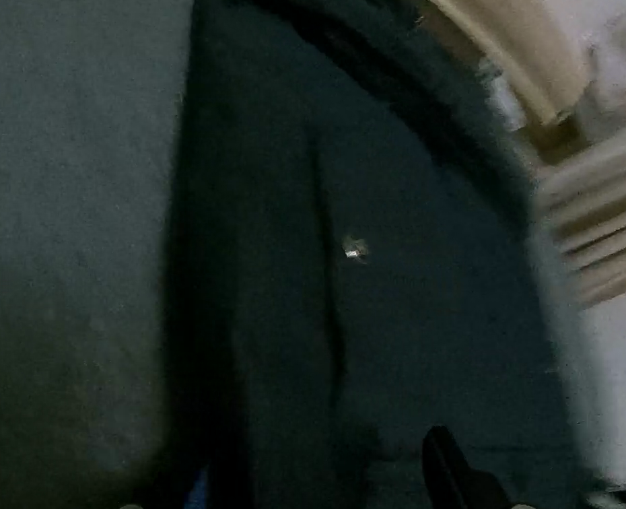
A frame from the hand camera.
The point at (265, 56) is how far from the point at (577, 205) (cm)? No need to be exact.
165 centimeters
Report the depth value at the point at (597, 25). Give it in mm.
1658 millimeters
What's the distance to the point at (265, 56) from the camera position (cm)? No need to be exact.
23 centimeters
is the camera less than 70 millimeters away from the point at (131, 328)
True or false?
false
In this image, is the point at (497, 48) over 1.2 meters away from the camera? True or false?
false
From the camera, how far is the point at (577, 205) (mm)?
1449 millimeters
